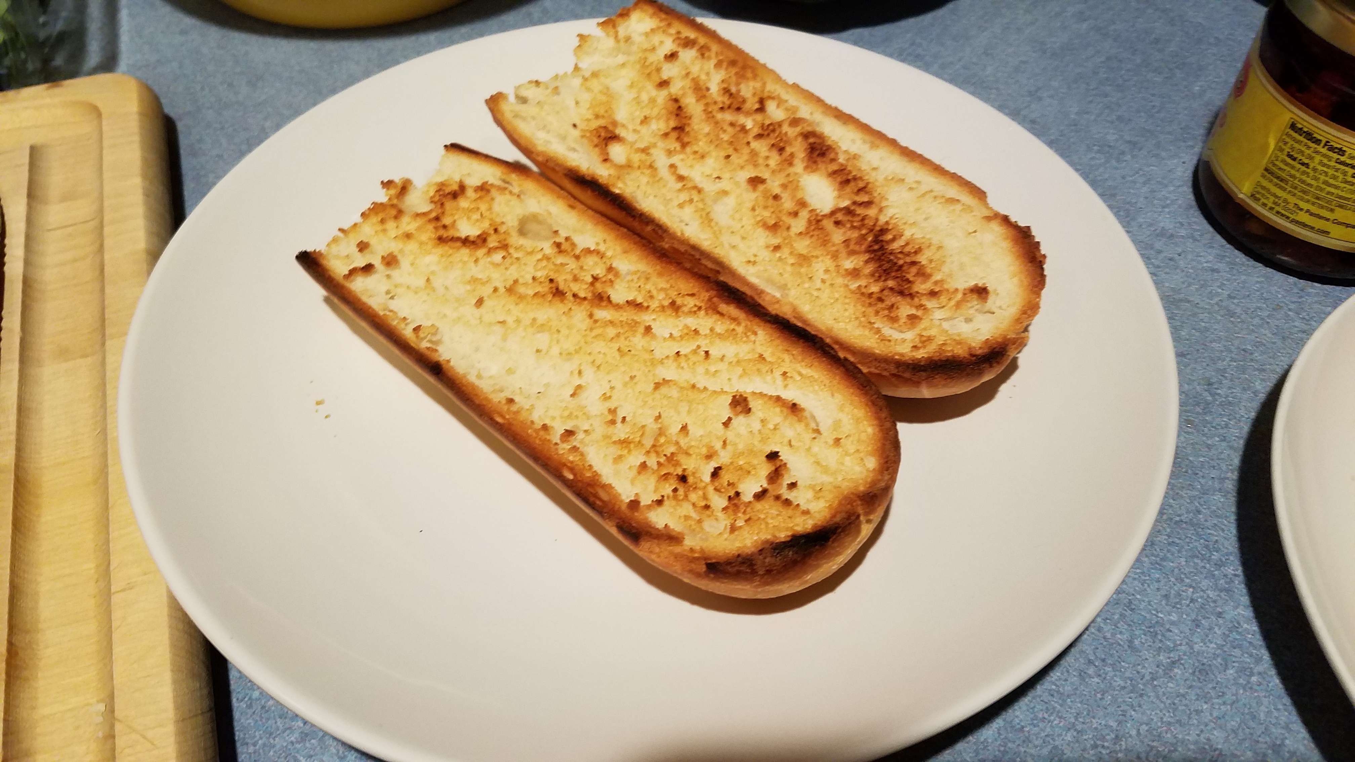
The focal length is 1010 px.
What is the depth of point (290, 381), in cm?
25.4
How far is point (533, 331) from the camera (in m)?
0.251
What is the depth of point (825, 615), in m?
0.218
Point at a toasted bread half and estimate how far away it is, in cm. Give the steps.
Pixel: (622, 377)
Opposite edges: (366, 210), (870, 532)
Apparent span = √((870 - 366)² + (532 - 210)²) = 598 px
Real span ≈ 14.5 cm
Distance from the camera = focal length × real span / apparent span = 1010 × 14.5 / 598 = 24.5 cm
